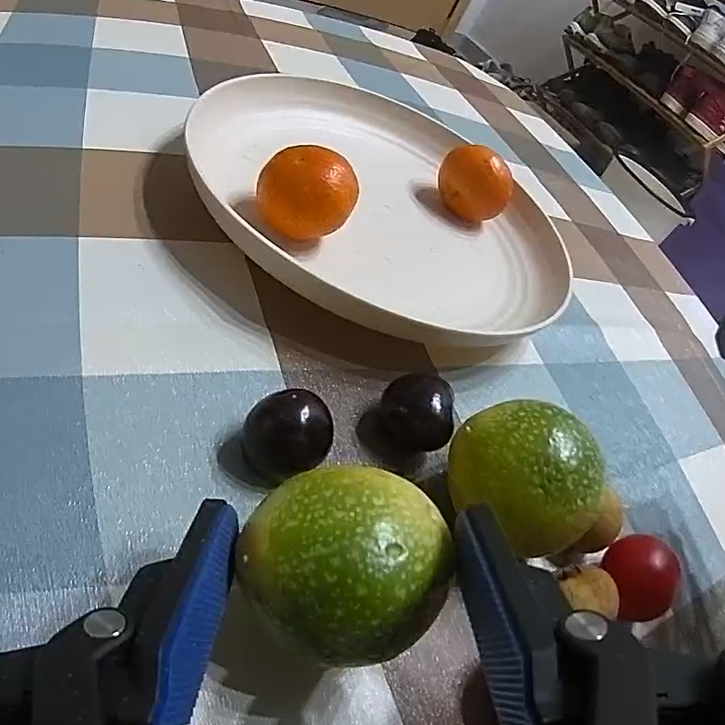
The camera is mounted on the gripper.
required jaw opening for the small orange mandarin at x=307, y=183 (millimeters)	40
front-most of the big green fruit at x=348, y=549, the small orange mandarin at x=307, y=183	big green fruit
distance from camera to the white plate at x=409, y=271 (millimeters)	248
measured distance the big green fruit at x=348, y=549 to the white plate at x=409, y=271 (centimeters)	17
